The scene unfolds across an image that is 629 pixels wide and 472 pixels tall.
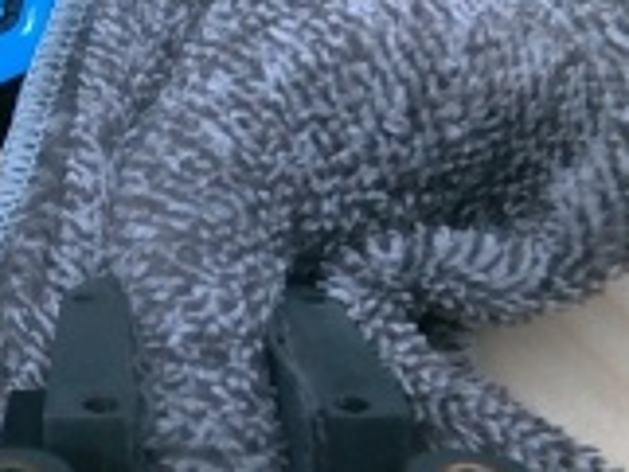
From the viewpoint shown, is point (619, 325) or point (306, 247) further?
point (619, 325)

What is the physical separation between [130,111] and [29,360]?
3.1 centimetres

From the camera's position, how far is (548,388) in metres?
0.13

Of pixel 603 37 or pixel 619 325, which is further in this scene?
pixel 619 325

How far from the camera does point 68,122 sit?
99 millimetres

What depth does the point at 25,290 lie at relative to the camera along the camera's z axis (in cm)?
9.0

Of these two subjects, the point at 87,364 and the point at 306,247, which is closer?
the point at 87,364

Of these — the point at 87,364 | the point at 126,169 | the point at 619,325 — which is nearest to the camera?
the point at 87,364

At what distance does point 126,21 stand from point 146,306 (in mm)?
40

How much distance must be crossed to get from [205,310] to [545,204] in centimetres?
3.9

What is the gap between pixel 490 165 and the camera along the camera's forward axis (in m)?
0.10

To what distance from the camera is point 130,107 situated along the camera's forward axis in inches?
3.81

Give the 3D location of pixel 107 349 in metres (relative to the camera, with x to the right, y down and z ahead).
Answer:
(-0.018, 0.010, 0.071)

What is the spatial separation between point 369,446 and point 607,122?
0.05 m

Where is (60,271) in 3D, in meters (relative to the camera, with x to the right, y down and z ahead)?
(-0.028, 0.004, 0.090)

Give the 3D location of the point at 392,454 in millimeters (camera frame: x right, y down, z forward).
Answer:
(6, 17, 69)

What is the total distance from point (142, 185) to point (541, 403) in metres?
0.07

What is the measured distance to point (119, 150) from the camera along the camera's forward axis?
0.311ft

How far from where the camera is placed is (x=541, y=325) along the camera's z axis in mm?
133

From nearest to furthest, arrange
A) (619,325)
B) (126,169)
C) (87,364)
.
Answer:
(87,364) → (126,169) → (619,325)

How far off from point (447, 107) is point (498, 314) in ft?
0.08

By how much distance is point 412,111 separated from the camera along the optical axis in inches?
3.58

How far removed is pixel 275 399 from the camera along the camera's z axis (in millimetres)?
78
